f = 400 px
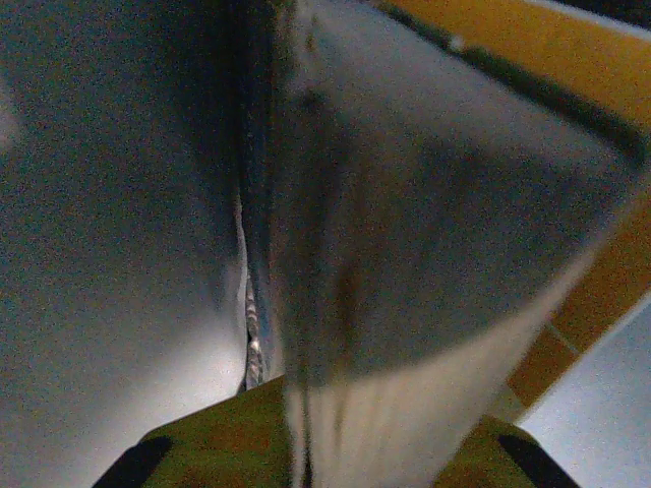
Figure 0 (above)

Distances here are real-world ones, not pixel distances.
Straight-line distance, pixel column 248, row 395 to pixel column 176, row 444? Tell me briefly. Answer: Best guess: 1.9 centimetres.
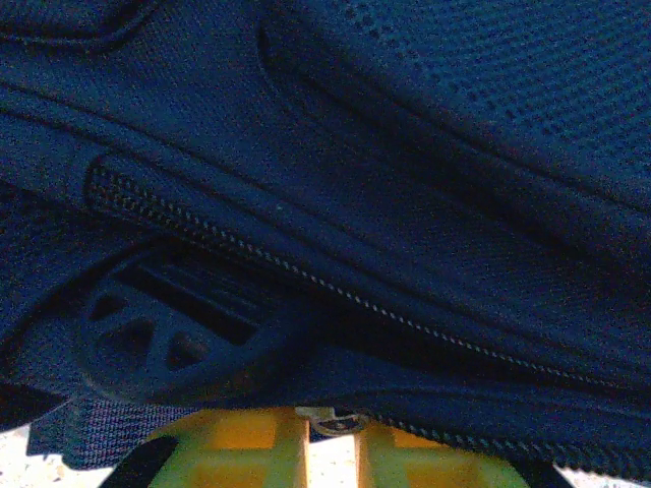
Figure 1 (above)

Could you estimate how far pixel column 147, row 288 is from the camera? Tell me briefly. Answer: Roughly 6.8 centimetres from the viewpoint.
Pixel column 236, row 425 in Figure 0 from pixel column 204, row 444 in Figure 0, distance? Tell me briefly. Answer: Approximately 0.9 centimetres.
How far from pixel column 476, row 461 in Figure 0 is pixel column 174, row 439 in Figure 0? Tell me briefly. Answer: About 4.6 centimetres, straight-line.
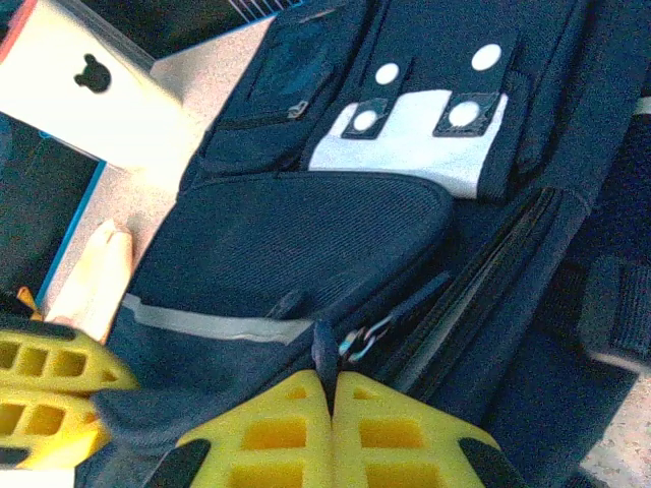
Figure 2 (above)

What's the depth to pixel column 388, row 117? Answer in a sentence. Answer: I'd say 21.1 centimetres.
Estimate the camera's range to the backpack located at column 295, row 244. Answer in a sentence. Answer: The camera is 18.8 centimetres from the backpack located at column 295, row 244.
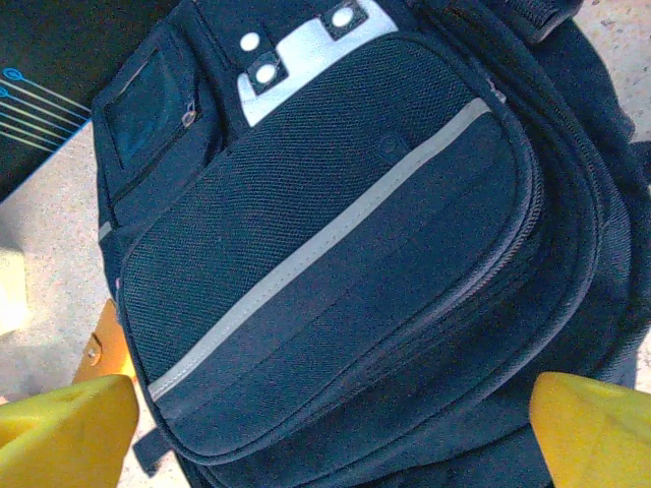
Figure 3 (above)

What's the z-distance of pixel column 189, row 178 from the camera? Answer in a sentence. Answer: It's roughly 26.1 centimetres from the lens.
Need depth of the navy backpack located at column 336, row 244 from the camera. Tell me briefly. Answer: Close to 18.6 centimetres.
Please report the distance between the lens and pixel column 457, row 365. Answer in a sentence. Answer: It's 16.3 centimetres away.
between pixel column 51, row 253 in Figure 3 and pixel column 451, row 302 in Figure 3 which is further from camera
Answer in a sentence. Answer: Pixel column 51, row 253 in Figure 3 is the farther one.
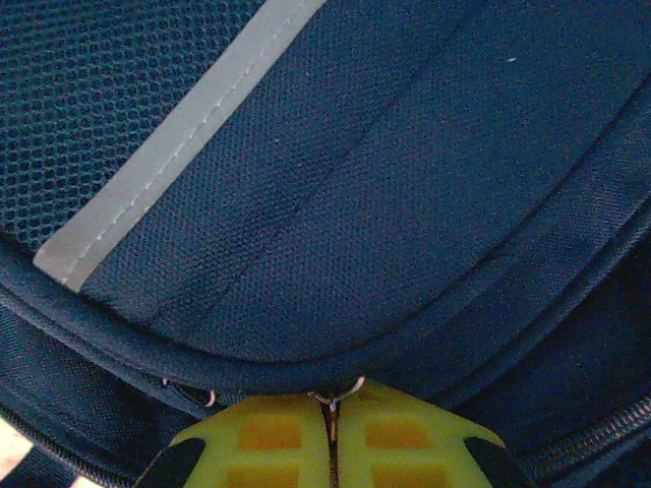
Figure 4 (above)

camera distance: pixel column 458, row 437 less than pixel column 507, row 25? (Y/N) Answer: Y
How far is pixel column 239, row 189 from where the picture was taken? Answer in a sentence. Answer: It's 8.3 centimetres away.
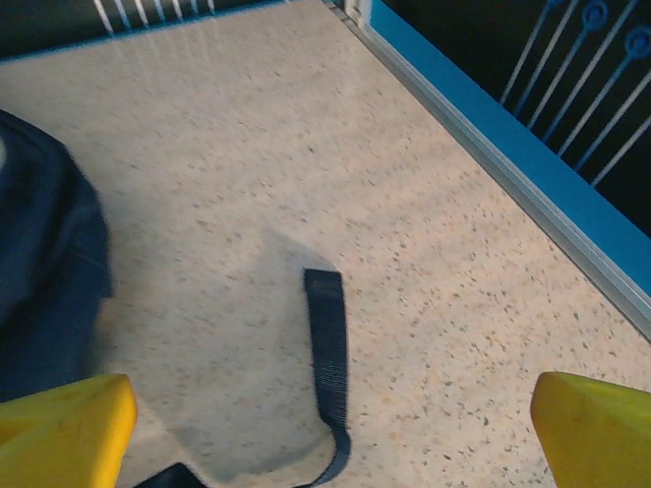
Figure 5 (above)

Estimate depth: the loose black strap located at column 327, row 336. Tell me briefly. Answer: Somewhere near 22.9 centimetres.
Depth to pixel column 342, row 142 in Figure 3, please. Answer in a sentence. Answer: I'd say 19.6 centimetres.
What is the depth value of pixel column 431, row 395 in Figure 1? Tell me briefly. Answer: Estimated at 6.0 centimetres.
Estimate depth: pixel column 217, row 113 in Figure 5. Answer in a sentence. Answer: It's about 33.8 centimetres away.
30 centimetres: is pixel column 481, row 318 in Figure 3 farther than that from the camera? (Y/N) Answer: N
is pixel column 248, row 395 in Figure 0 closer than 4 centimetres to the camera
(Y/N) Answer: N
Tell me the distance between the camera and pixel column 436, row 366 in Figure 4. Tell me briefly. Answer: Depth: 9.5 centimetres.
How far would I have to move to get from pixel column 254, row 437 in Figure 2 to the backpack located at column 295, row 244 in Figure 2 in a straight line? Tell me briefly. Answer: Estimated: 12.3 centimetres.
